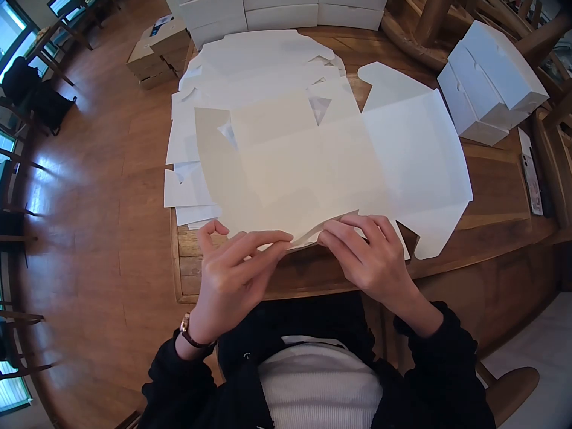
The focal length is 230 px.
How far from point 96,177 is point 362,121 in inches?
64.81

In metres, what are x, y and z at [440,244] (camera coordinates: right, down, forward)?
(0.218, 0.040, 0.272)

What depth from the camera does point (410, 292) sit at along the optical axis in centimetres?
24.6

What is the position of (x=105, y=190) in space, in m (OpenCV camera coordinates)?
(-1.143, -0.166, 1.144)

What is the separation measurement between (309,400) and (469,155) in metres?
0.488

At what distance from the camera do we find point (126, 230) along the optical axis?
3.635ft

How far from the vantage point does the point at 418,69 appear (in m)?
0.404

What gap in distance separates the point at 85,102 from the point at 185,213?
228.9cm

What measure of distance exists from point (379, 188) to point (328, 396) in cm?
28.8

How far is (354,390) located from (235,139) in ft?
1.247

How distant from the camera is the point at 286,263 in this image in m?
0.318

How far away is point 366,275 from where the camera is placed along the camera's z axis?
227 mm

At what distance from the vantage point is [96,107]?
4.251 feet

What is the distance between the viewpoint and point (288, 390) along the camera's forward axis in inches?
8.61

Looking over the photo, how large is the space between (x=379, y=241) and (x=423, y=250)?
110 mm

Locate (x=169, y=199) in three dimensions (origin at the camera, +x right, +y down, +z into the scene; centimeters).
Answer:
(-18.1, -2.5, 32.7)

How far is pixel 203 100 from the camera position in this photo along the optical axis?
0.349m

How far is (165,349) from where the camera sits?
27.6cm
